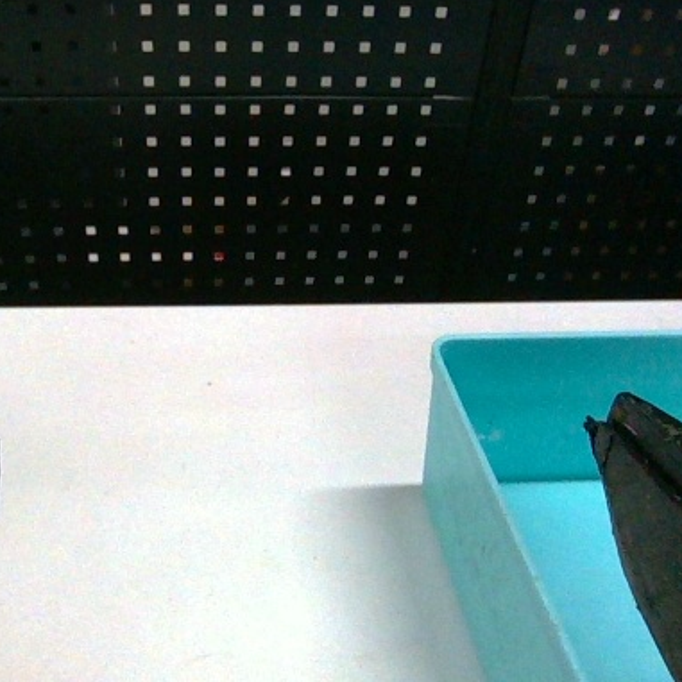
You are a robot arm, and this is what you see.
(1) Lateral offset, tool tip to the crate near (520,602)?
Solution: 9.4 centimeters to the right
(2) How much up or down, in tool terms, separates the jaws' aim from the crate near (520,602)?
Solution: 16.6 centimeters down
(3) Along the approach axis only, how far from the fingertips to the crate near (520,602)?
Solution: 8.8 centimeters
